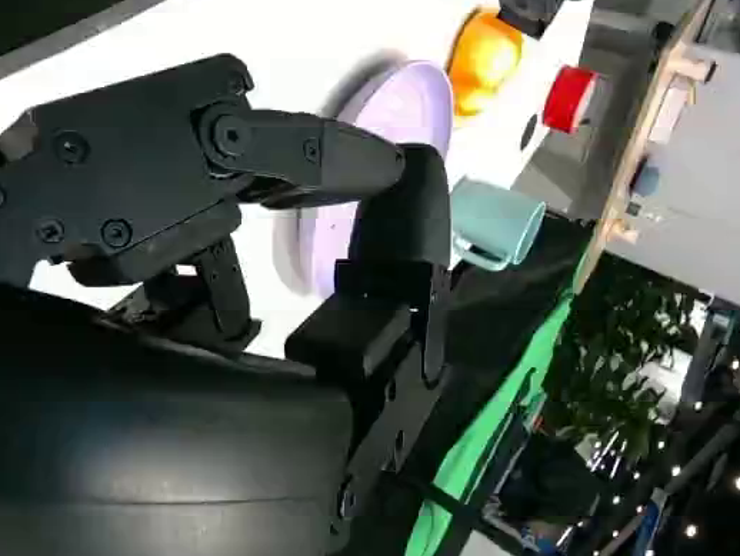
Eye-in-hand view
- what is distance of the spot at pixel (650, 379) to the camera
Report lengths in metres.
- 4.57 metres.
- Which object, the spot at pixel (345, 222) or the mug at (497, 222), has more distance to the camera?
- The mug at (497, 222).
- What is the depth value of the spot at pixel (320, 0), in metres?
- 0.30 metres.
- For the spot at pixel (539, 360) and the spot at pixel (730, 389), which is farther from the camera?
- The spot at pixel (730, 389).
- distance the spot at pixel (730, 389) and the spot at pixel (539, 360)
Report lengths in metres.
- 4.13 metres.
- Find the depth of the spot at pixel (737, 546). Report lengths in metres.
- 4.52 metres.
